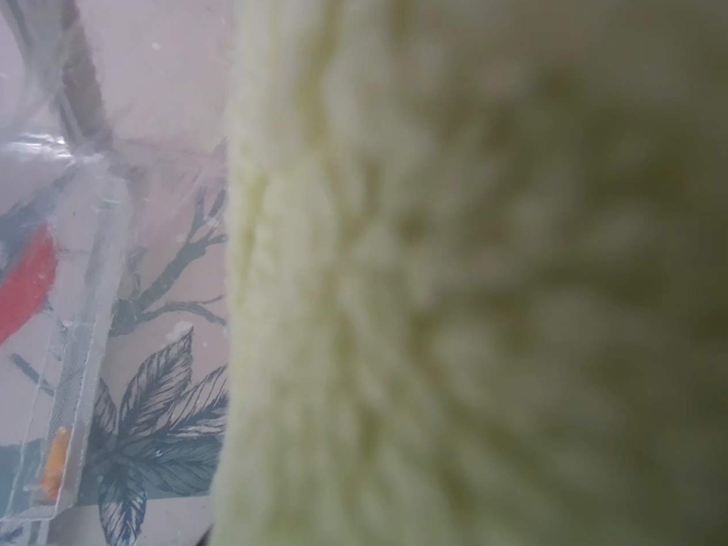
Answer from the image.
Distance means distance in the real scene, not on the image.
- Tell me the distance between pixel (x=126, y=61) and pixel (x=70, y=133).
- 16.0 cm
- Now determine: pixel (x=158, y=157) or pixel (x=129, y=494), which is farther from the camera?
- pixel (x=158, y=157)
- Looking at this photo, would you say pixel (x=167, y=143) is nearer to the camera than pixel (x=126, y=61)? Reply YES or NO.
- NO
- Kindly provide the distance between pixel (x=74, y=95) and pixel (x=23, y=200).
- 20.2 cm
- How far does the camera sit from pixel (x=23, y=200)?
- 63.8 cm
- Compute the depth of pixel (x=74, y=95) in camera coordinates.
- 58.3 cm
- In this picture, how far from the camera is pixel (x=70, y=133)?
- 62.3 cm
